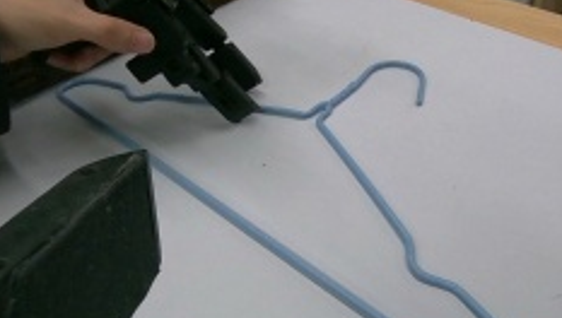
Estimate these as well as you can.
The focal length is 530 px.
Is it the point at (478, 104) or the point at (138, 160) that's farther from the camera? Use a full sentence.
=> Comparing the point at (138, 160) and the point at (478, 104), the more distant object is the point at (478, 104).
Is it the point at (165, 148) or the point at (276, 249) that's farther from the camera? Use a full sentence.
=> Comparing the point at (276, 249) and the point at (165, 148), the more distant object is the point at (165, 148).
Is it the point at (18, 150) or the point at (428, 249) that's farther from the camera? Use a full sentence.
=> Comparing the point at (428, 249) and the point at (18, 150), the more distant object is the point at (18, 150).
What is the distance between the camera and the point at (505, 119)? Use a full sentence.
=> The camera sees the point at (505, 119) at a depth of 35.3 cm.
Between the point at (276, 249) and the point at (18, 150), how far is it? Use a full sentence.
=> The Euclidean distance from the point at (18, 150) to the point at (276, 249) measures 22.0 cm.
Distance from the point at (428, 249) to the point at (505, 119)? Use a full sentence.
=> The 3D distance between the point at (505, 119) and the point at (428, 249) comes to 13.0 cm.
